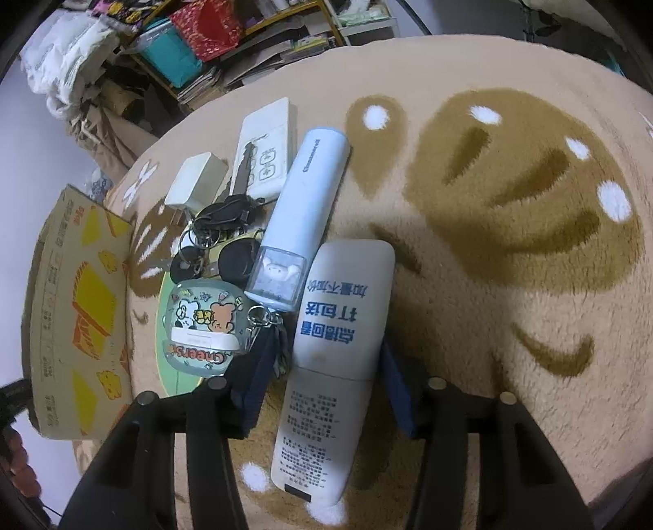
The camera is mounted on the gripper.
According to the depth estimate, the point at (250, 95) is 243 mm from the camera.
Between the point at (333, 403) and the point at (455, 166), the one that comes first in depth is the point at (333, 403).
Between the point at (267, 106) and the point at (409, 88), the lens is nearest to the point at (409, 88).
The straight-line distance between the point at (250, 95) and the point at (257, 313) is 272 mm.
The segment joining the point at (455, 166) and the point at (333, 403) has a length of 133 mm.
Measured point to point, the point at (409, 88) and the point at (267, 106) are 121 mm apart.
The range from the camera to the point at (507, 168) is 103 mm.
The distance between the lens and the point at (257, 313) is 122 mm.
